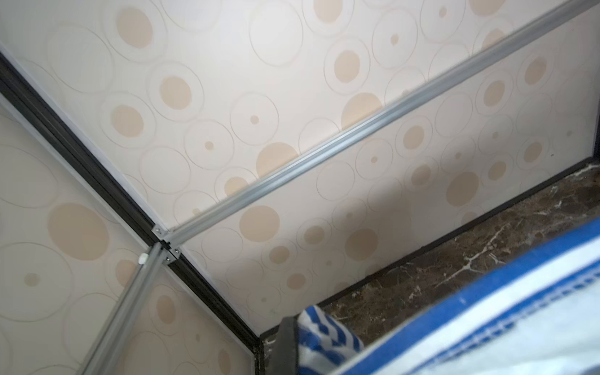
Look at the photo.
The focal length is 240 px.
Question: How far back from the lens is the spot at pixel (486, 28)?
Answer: 536mm

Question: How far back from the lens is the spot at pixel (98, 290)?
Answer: 397mm

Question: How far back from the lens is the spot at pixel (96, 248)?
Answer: 428mm

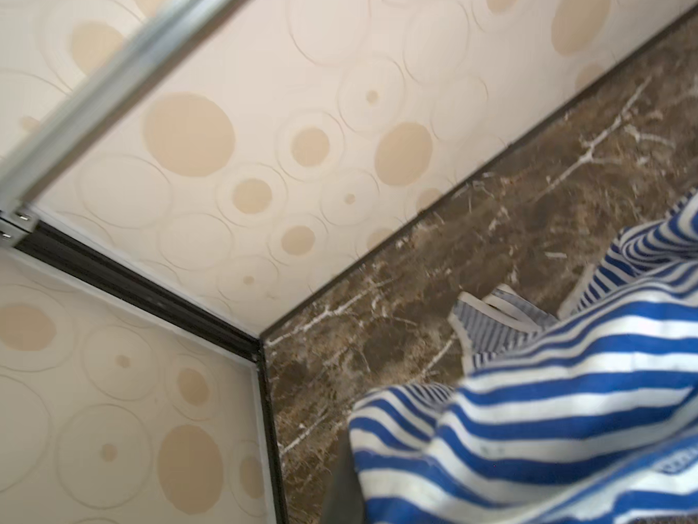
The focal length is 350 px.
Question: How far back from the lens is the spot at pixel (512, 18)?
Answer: 475mm

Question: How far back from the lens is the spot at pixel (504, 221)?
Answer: 513mm

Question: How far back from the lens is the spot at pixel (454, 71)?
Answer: 499mm

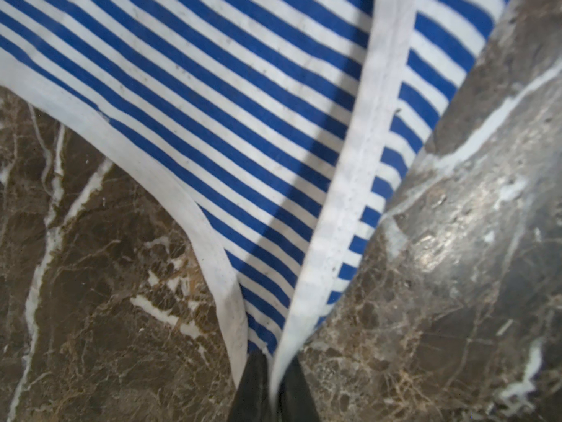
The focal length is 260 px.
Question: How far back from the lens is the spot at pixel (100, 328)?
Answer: 129mm

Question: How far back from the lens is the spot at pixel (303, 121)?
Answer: 100mm

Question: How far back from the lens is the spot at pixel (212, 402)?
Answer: 125mm

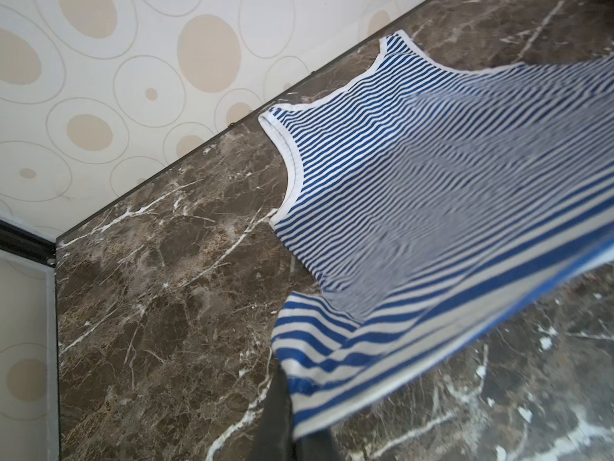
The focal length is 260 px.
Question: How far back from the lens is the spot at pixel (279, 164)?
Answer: 407mm

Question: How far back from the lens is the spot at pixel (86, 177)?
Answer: 423mm

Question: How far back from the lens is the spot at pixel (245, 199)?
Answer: 390mm

